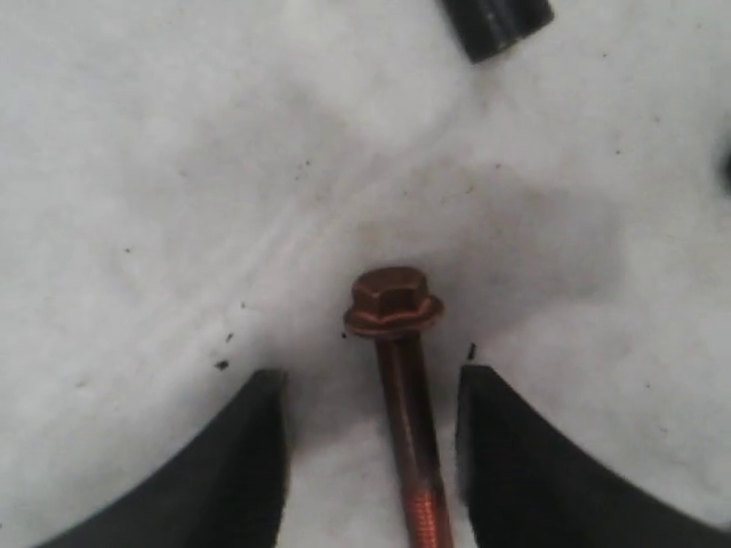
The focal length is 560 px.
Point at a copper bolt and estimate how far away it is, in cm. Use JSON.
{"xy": [394, 307], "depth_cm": 11.2}
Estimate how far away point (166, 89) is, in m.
0.110
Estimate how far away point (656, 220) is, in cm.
13.7
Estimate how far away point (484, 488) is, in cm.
9.7
